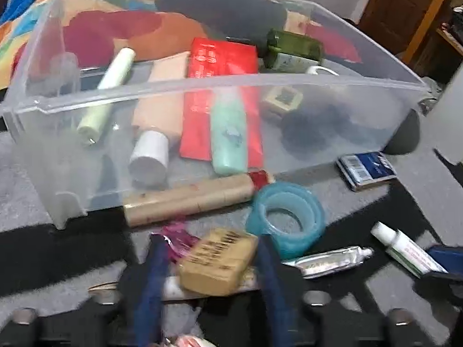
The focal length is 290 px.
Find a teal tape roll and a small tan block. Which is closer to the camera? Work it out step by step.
Teal tape roll: at (285, 219), depth ≈ 15.6 cm
Small tan block: at (217, 266), depth ≈ 10.6 cm
Comparison: 10.6 < 15.6
Closer to the camera: small tan block
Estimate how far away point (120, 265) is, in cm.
12.5
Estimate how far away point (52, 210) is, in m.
0.121
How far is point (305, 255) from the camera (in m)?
0.142
